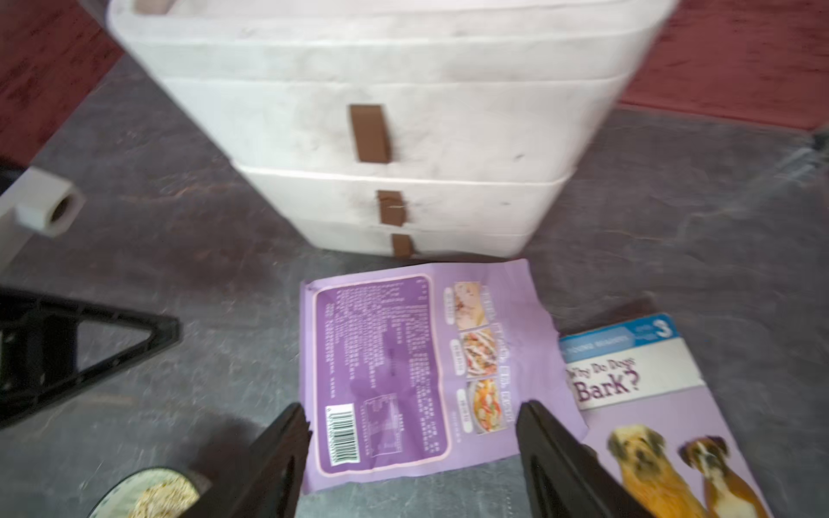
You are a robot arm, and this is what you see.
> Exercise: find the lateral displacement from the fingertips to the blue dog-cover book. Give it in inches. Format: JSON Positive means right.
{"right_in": 8.7}
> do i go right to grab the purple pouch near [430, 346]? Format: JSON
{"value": true}
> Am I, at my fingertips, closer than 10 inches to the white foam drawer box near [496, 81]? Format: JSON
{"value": true}
